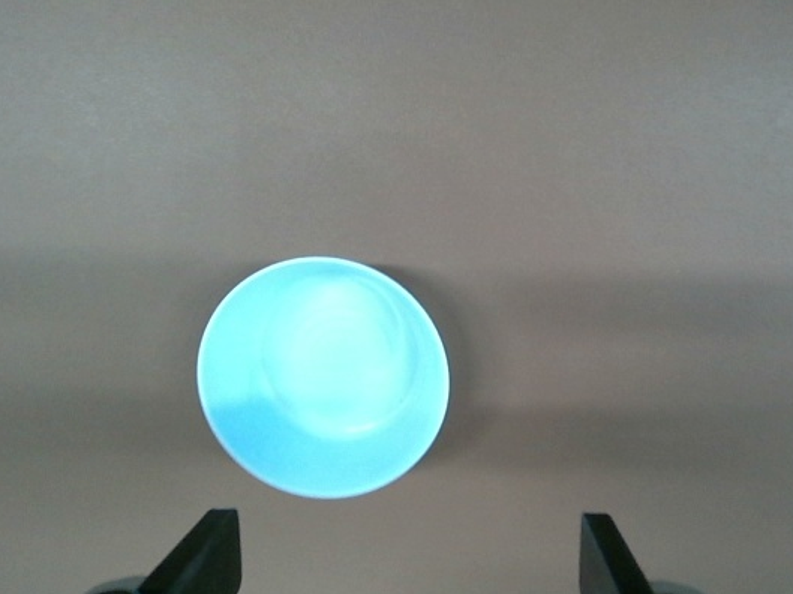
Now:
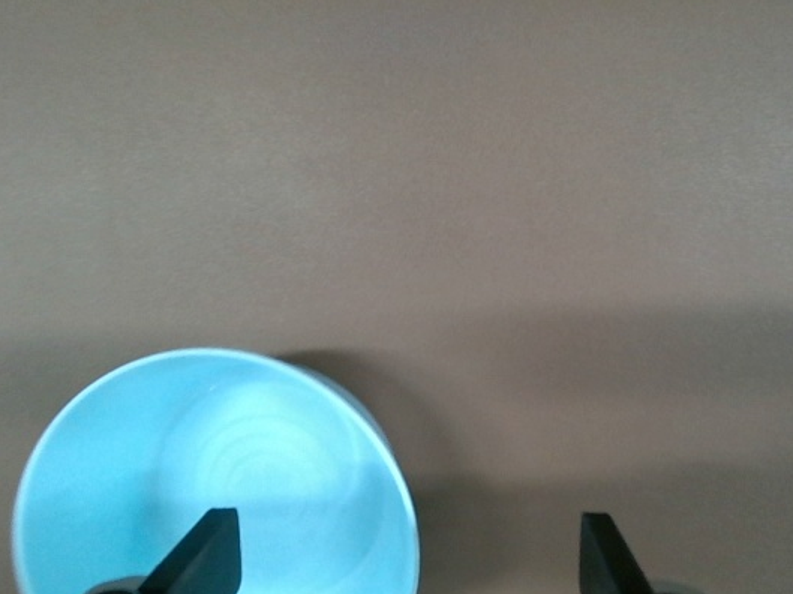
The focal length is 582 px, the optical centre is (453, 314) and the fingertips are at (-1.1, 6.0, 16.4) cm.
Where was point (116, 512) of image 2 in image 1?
[245, 372]
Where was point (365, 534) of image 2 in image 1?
[406, 384]
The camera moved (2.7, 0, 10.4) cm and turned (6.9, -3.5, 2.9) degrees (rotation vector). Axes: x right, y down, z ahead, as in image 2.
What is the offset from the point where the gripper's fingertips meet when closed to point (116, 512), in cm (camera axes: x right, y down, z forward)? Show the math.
Same point in image 1: (245, 372)
Lens distortion: small
Without the rotation = (245, 372) rotated by (-6.9, 3.5, -2.9) degrees = (285, 452)
Disparity in x = 285 - 116 = 169 px
Pixels from centre = 285 - 453 = -168 px
Depth = (focal length * move right - pixels from centre * move ahead) / disparity = (582 * 2.7 - (-168) * 10.4) / 169 = (1571.4 - (-1747.2)) / 169 = 3318.6 / 169 = 19.6 cm
Right of the camera ≈ -11.5 cm
Down from the camera ≈ 6.7 cm
Offset = (right, down, depth) - fingertips = (-11.5, 6.7, 19.6) - (-1.1, 6.0, 16.4) = (-10.4, 0.7, 3.2) cm
Would the fingertips close on that exact spot? no
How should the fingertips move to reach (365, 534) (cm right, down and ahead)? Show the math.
Same point in image 1: (406, 384)
Lens distortion: small
Without the rotation = (406, 384) rotated by (-6.9, 3.5, -2.9) degrees = (446, 458)
Disparity in x = 446 - 365 = 81 px
Pixels from centre = 446 - 453 = -7 px
Depth = (focal length * move right - pixels from centre * move ahead) / disparity = (582 * 2.7 - (-7) * 10.4) / 81 = (1571.4 - (-72.8)) / 81 = 1644.2 / 81 = 20.3 cm
Right of the camera = (x - centre x) * depth / focal length = (365 - 453) * 20.3 / 582 = -3.1 cm
Down from the camera = (y - centre y) * depth / focal length = (534 - 314) * 20.3 / 582 = 7.7 cm
Offset = (right, down, depth) - fingertips = (-3.1, 7.7, 20.3) - (-1.1, 6.0, 16.4) = (-2.0, 1.7, 3.9) cm
Would the fingertips close on that exact spot? no
